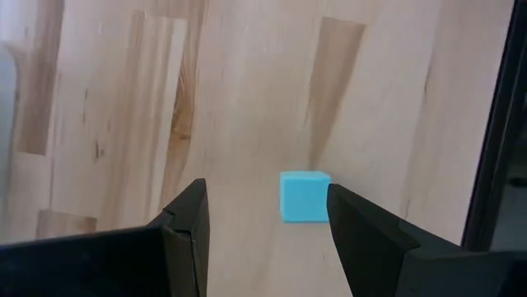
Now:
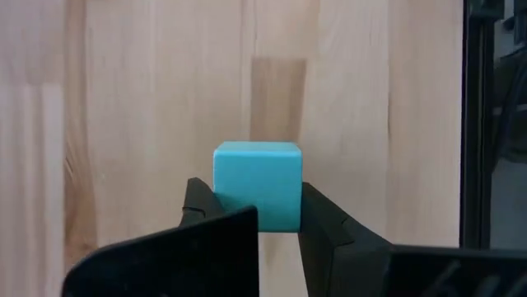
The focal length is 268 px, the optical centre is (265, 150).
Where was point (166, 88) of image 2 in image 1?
[256, 32]
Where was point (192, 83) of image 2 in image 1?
[275, 31]
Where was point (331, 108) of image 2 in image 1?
[379, 66]
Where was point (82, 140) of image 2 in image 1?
[193, 61]
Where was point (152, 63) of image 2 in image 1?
[249, 13]
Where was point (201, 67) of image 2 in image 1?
[283, 20]
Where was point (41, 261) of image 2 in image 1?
[155, 140]
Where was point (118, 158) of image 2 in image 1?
[215, 78]
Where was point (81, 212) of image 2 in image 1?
[185, 111]
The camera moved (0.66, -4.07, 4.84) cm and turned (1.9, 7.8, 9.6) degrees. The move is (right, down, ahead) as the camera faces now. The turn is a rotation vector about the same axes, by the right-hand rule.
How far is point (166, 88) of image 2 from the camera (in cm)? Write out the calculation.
Same point in image 1: (256, 32)
Lens distortion: small
Corrected for the turn = (256, 32) rotated by (-1.9, -7.8, -9.6) degrees = (201, 47)
Disparity in y = 47 − 88 = -41 px
Pixels from centre = 47 − 150 = -103 px
Depth = (focal length × move down − pixels from centre × move ahead) / disparity = (268 × (-4.07) − (-103) × 4.84) / (-41) = (-1090.76 − (-498.52)) / (-41) = -592.24 / (-41) = 14.4 cm
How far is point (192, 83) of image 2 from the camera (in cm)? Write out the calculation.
Same point in image 1: (275, 31)
Lens distortion: small
Corrected for the turn = (275, 31) rotated by (-1.9, -7.8, -9.6) degrees = (219, 43)
Disparity in y = 43 − 83 = -40 px
Pixels from centre = 43 − 150 = -107 px
Depth = (focal length × move down − pixels from centre × move ahead) / disparity = (268 × (-4.07) − (-107) × 4.84) / (-40) = (-1090.76 − (-517.88)) / (-40) = -572.88 / (-40) = 14.3 cm
